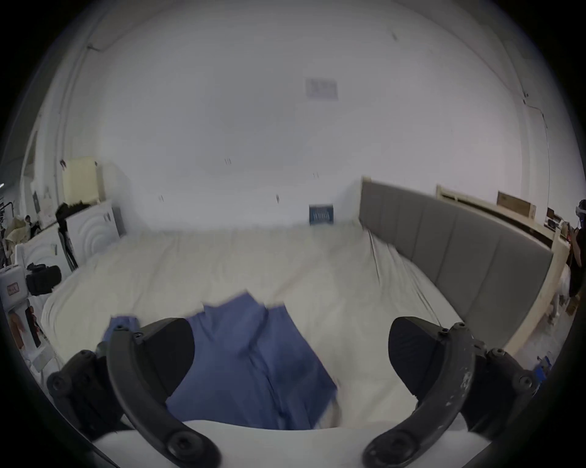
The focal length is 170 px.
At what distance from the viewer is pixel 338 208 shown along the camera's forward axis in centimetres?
124.9

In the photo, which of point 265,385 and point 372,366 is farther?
point 372,366

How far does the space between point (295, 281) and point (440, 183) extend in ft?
5.319

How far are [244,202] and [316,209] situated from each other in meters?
0.516

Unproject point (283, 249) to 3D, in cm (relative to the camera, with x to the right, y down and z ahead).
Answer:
(-4.9, 7.2, 83.1)

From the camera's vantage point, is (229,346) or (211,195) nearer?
(229,346)

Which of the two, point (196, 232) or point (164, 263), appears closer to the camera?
point (164, 263)

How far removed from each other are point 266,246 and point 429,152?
1542mm

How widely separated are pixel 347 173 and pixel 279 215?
1.917 ft

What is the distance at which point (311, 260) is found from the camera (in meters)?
0.715

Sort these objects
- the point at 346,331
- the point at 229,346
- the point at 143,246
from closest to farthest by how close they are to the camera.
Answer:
the point at 229,346 < the point at 346,331 < the point at 143,246

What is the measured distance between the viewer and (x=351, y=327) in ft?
1.302

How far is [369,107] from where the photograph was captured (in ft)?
3.181

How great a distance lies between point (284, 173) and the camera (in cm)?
114.4

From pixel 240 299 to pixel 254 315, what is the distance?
0.086 metres

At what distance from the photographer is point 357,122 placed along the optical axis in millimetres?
1019

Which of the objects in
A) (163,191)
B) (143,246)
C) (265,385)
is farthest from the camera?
(163,191)

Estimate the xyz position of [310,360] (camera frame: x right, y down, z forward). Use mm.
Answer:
(39, 281, 319)

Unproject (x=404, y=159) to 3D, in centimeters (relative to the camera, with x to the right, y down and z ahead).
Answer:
(89.3, -60.4, 111.6)

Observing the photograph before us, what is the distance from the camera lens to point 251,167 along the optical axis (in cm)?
111.6

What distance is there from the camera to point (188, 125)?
3.146 ft

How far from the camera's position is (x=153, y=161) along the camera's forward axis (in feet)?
3.369

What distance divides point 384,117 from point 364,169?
465mm
